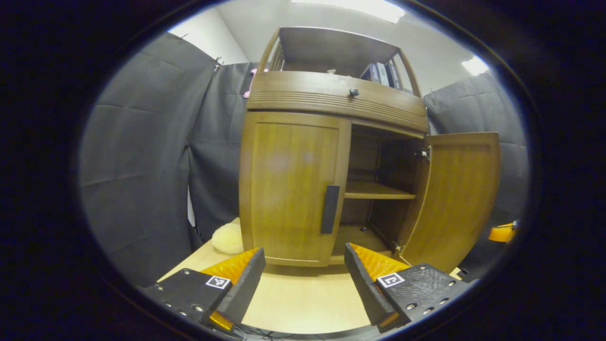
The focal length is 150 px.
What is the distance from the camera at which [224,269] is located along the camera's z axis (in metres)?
0.069

